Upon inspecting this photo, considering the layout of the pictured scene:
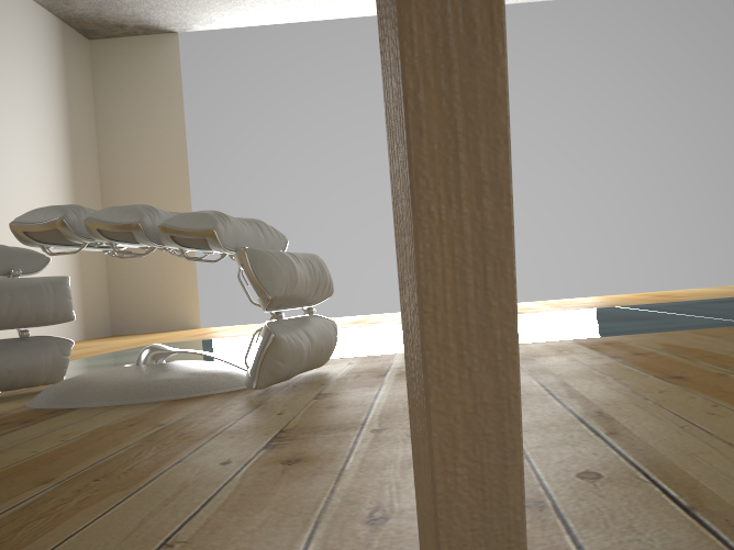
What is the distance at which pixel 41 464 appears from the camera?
4.28 feet

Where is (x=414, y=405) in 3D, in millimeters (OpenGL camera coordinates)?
(15, -42, -312)

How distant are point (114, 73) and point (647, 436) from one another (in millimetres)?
7663

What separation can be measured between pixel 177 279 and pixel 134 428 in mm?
6582

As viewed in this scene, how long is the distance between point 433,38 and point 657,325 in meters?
3.09

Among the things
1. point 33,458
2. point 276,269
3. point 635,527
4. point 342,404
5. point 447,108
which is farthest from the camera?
point 276,269

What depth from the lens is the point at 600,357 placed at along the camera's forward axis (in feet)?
7.21

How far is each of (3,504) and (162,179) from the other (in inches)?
286

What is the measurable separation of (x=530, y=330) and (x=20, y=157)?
171 inches

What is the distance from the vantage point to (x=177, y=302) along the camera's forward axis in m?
8.08

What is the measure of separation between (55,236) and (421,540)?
1909 millimetres

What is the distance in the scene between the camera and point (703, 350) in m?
2.14

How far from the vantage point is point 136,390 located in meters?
2.07

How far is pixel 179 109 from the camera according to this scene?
8.10 metres

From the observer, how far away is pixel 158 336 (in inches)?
268

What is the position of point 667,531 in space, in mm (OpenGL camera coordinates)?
(219, -188, -701)

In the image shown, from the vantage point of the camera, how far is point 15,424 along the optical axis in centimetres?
184

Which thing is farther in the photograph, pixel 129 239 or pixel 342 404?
pixel 129 239

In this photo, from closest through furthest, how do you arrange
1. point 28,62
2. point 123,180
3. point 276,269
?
1. point 276,269
2. point 28,62
3. point 123,180

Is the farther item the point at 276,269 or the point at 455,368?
the point at 276,269

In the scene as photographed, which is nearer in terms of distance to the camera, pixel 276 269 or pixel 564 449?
pixel 564 449

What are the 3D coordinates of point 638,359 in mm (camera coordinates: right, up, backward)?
(583, -182, -2061)

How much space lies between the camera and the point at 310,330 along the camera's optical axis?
223 cm
